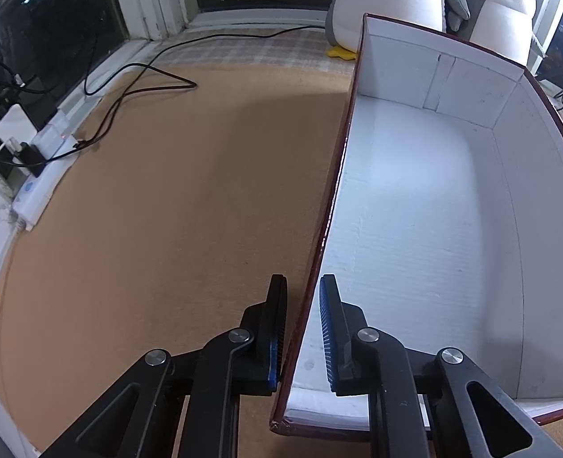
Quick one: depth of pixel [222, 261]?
204 millimeters.
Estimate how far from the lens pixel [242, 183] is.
237 millimeters.
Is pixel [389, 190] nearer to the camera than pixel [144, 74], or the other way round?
Pixel [389, 190].
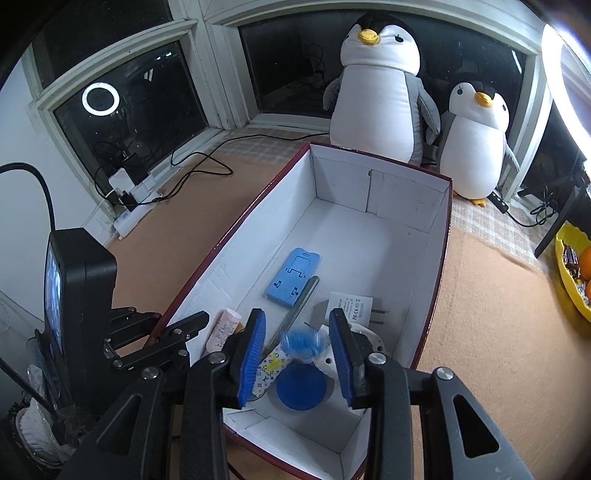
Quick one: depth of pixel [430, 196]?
246 millimeters.
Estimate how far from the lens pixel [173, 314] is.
174 millimeters.
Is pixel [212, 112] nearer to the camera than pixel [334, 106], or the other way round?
Pixel [334, 106].
